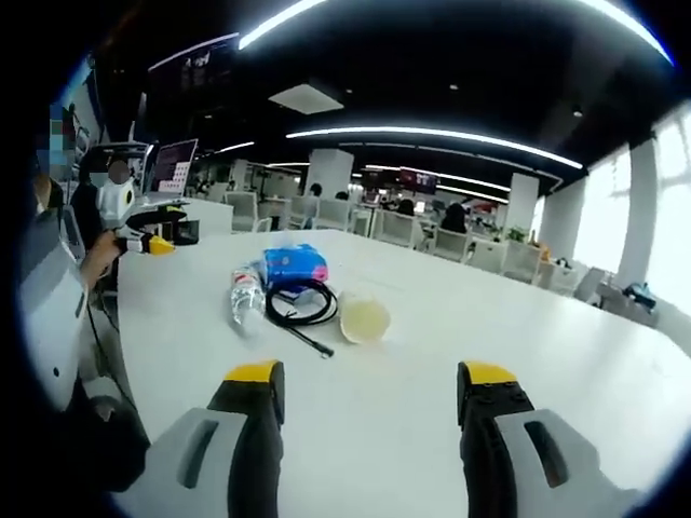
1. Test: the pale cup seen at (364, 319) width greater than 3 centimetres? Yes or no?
yes
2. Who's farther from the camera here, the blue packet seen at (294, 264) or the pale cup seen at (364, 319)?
the blue packet
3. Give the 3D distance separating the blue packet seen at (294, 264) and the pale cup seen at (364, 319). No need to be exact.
about 0.21 metres
